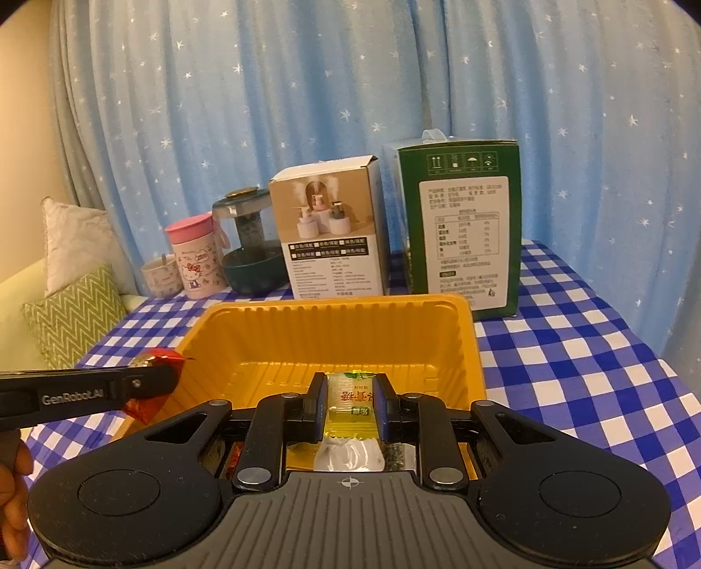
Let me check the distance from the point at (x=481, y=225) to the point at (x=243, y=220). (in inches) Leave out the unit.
14.2
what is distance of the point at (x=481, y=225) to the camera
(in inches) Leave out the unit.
12.3
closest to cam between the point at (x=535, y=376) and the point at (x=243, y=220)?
point at (x=535, y=376)
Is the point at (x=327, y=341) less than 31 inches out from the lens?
Yes.
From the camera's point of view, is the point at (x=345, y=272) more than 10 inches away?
Yes.
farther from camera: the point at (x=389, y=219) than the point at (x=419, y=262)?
Yes.
